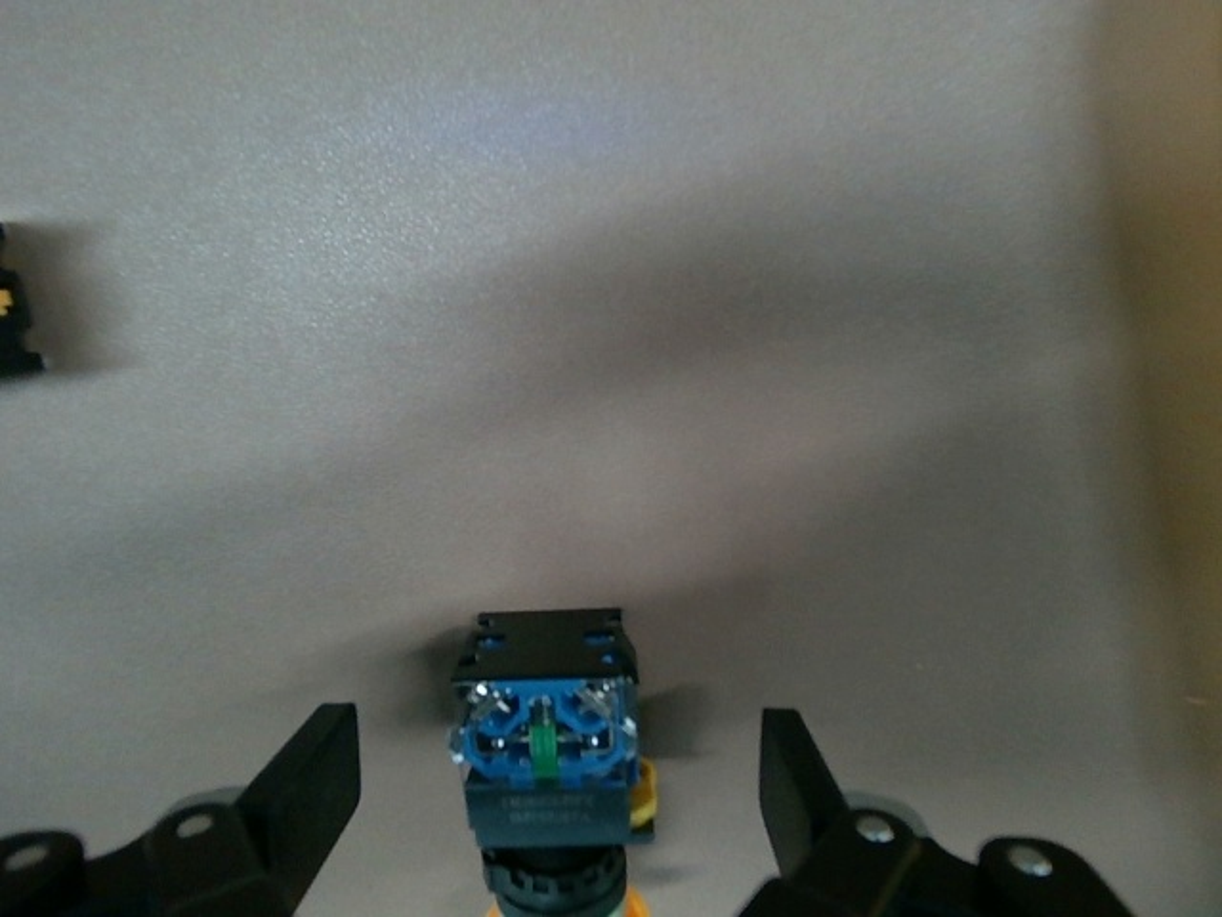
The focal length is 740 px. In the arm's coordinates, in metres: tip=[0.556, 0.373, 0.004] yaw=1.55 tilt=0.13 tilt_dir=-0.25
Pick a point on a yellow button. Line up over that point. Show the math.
Yellow button: at (548, 734)
Going straight down, the gripper lands at: (567, 730)
Error right in the image ≈ -0.001 m
Error up in the image ≈ 0.015 m
Image right, in the arm's axes = (cos(yaw), sin(yaw)) = (cos(1.55), sin(1.55)) = (0.021, 1.000)
Image up, in the arm's axes = (-sin(yaw), cos(yaw)) = (-1.000, 0.021)
Move = error right × image right + error up × image up = -0.001 × (0.021, 1.000) + 0.015 × (-1.000, 0.021) = (-0.015, -0.001) m
New position = tip + move = (0.556, 0.373) + (-0.015, -0.001) = (0.541, 0.372) m
Length of the move = √((-0.015)² + (-0.001)²) = 0.015 m
Lined up already (within 0.02 m)? 0.015 < 0.02, so yes
